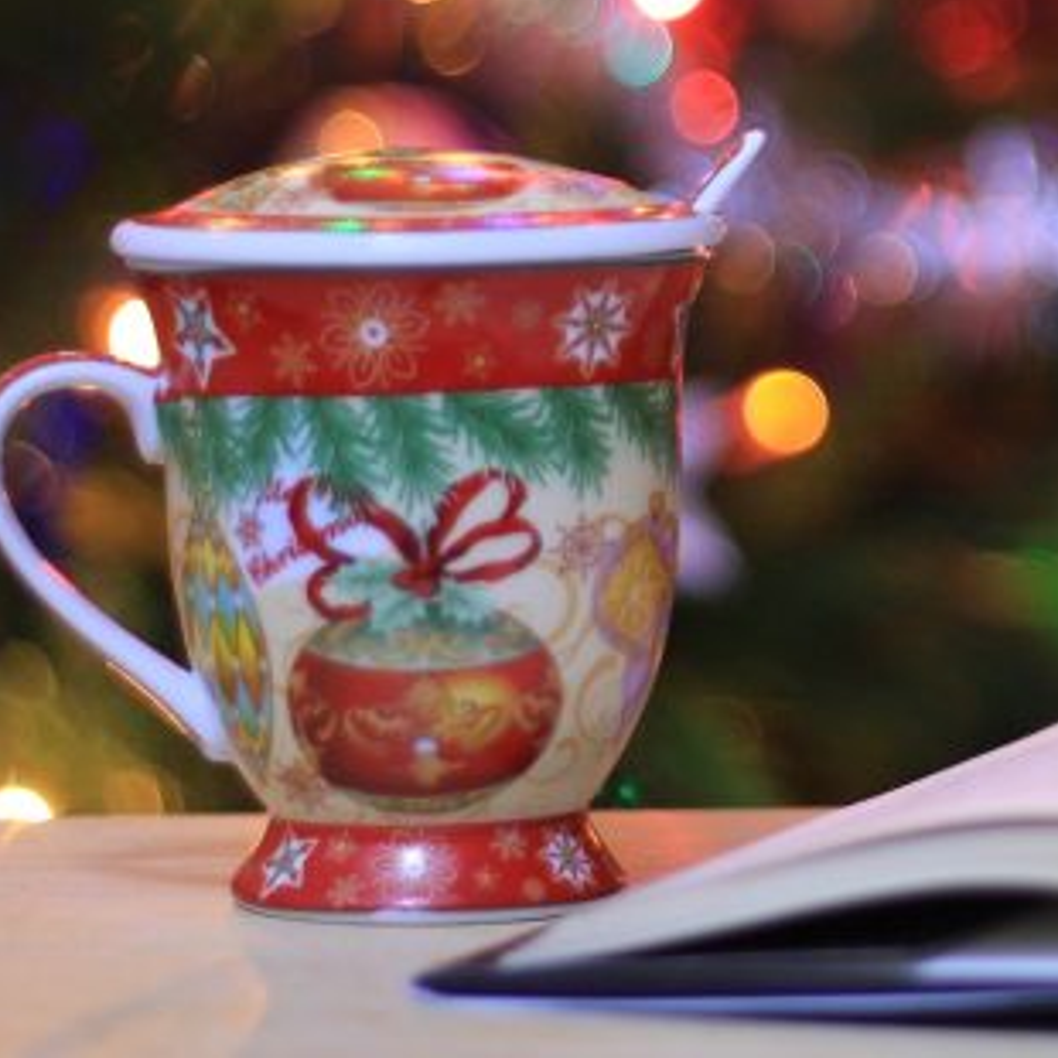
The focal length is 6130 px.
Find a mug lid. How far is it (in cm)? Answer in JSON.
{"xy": [414, 216], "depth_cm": 99.2}
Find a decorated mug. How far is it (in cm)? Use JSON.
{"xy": [404, 510], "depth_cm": 99.2}
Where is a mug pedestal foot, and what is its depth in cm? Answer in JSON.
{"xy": [424, 868], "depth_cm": 102.0}
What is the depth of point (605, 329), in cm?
100.7
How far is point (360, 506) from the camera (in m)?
0.99
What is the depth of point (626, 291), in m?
1.01
